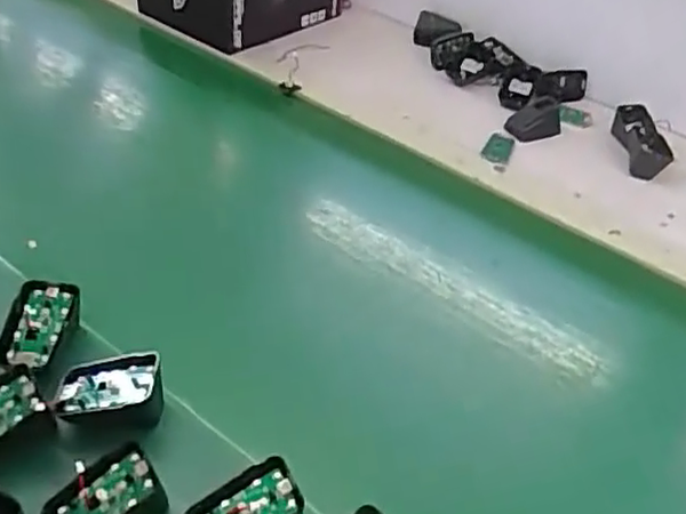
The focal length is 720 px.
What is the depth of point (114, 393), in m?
0.479
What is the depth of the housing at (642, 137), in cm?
87.1
